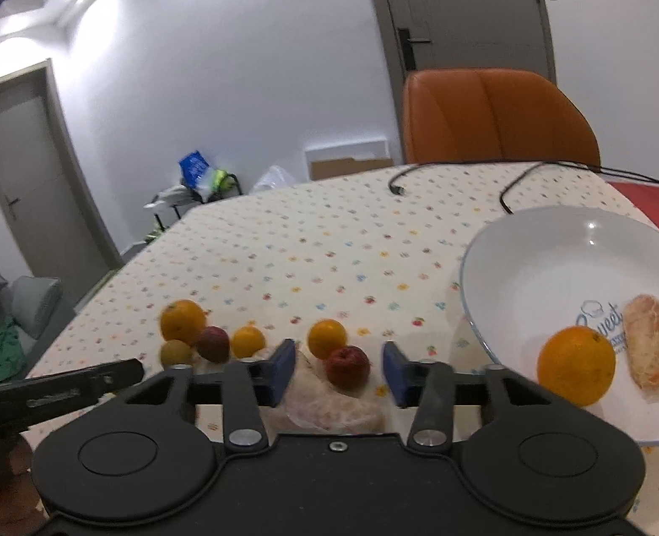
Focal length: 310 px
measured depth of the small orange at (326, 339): 7.3 in
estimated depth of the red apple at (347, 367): 6.6 in
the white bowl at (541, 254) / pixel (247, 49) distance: 70.7 in
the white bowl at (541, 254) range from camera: 7.9 in
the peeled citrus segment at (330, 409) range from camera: 5.8 in
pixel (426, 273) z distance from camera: 9.5 in
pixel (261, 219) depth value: 16.5 in
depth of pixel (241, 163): 71.0 in
